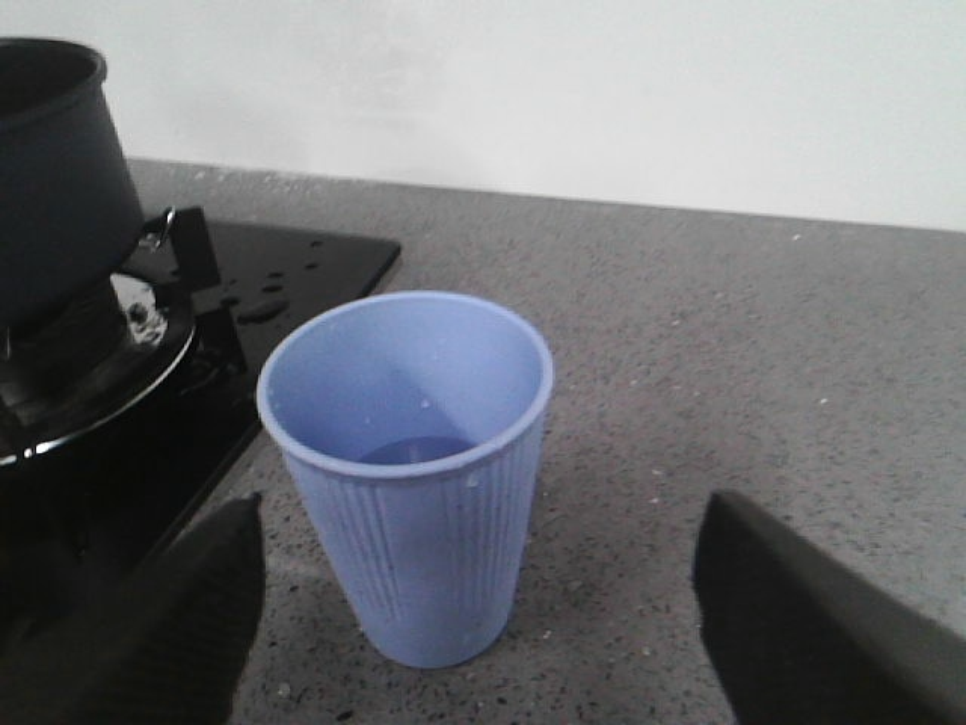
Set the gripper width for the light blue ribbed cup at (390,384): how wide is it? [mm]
about 71 mm
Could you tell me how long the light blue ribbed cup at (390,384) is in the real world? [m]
about 0.112 m
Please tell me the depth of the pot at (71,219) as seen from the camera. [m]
about 0.312 m
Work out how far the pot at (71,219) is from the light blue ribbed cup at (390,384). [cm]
about 16.9 cm
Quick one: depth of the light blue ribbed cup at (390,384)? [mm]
about 248 mm
